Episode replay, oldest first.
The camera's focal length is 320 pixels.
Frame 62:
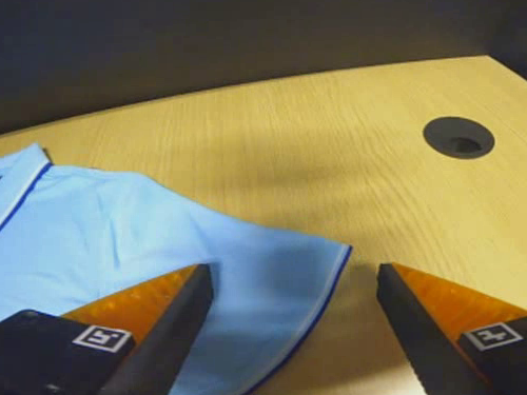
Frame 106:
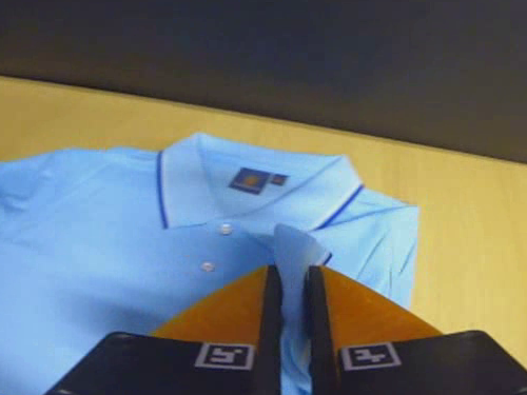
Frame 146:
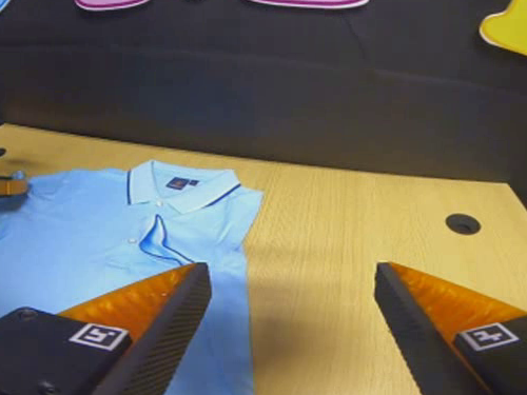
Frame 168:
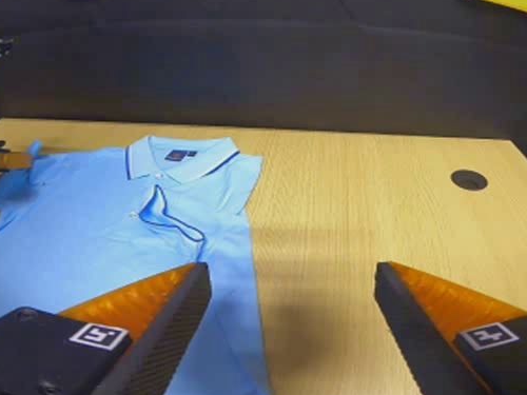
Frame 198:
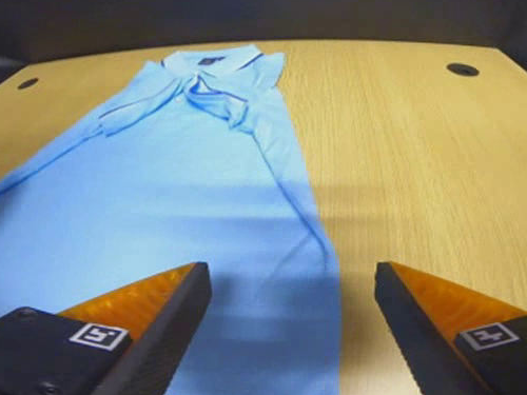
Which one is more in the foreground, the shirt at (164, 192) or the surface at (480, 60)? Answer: shirt at (164, 192)
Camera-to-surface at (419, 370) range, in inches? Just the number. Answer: 3.3
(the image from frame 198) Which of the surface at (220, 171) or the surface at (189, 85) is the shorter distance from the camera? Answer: surface at (220, 171)
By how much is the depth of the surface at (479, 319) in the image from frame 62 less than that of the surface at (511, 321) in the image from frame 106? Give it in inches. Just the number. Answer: 4.0
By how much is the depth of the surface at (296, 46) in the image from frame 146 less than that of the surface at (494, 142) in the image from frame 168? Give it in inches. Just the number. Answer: 5.5
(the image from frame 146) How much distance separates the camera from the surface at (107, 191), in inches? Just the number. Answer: 18.7
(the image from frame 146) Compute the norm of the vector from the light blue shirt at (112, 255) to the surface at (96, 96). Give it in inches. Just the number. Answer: 12.2
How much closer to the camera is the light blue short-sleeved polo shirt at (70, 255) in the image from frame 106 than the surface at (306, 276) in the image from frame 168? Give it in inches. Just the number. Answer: 4.0
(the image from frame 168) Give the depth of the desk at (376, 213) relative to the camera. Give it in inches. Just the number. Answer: 15.0
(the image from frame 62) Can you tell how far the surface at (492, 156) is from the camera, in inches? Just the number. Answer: 7.4
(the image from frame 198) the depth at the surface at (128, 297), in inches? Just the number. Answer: 4.5
